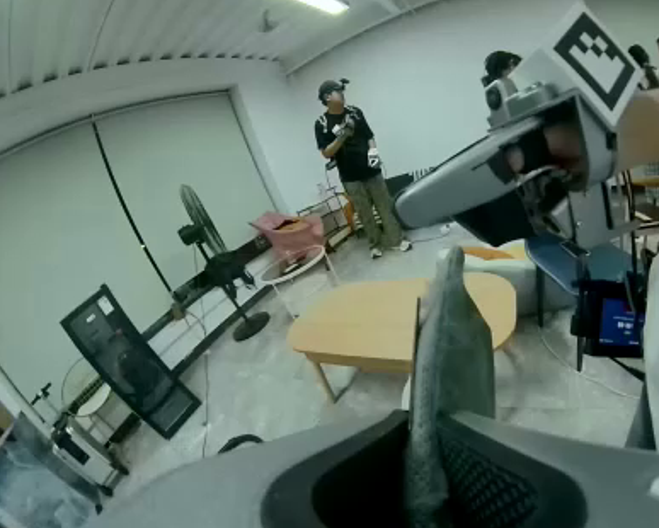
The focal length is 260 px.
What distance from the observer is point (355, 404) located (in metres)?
1.254

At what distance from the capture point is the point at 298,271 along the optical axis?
2.085 m

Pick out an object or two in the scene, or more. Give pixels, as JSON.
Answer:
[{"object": "dust bag", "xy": [446, 365]}]

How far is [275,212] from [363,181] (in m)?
1.528

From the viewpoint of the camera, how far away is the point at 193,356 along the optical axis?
2.649 metres

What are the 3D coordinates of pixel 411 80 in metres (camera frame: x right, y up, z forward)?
(0.935, 2.512, 2.999)

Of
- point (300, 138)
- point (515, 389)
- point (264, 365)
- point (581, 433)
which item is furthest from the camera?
point (300, 138)

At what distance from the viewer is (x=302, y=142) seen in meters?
4.195

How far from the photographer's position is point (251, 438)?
1.333m

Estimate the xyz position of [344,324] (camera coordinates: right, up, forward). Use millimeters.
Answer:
(60, -264, 1119)

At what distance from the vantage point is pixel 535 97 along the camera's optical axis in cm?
11.8

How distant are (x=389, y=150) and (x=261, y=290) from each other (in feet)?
8.719

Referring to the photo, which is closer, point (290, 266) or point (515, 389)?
point (515, 389)

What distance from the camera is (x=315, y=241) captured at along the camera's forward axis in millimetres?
3250

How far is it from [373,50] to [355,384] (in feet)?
13.263

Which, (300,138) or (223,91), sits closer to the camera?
(223,91)

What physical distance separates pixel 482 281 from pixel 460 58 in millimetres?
3281

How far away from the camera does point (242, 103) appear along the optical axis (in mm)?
3406
